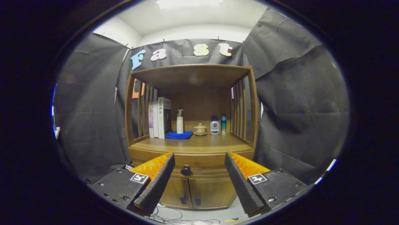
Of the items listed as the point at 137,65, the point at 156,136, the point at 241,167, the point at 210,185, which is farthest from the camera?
the point at 137,65

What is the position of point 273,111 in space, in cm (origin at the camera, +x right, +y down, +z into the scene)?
(62.5, -2.7, 71.1)

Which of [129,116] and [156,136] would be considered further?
[156,136]

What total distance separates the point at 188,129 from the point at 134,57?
1.38m

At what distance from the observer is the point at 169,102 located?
2.235ft

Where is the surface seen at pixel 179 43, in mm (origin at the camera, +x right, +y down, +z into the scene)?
(-315, -1080, 1000)

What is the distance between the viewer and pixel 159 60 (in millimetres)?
977

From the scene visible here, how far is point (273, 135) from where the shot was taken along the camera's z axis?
71.3 cm

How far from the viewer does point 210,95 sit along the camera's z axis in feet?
2.34

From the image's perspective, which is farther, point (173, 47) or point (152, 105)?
point (173, 47)

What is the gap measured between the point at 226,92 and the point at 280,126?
57.3 centimetres

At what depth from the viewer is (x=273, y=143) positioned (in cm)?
69.1

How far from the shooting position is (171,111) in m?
0.70

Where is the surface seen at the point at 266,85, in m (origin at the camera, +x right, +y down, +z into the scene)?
(0.605, -0.305, 0.779)

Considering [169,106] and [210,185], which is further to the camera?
[169,106]

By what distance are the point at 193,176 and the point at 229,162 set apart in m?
0.32

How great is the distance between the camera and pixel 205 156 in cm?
33.6

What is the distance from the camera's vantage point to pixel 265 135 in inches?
32.87

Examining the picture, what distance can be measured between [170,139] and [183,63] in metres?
0.94

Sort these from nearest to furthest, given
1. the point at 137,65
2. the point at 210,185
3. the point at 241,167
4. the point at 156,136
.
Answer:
the point at 241,167
the point at 210,185
the point at 156,136
the point at 137,65

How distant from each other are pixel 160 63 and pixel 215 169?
1251 millimetres

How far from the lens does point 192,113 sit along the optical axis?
0.70 metres
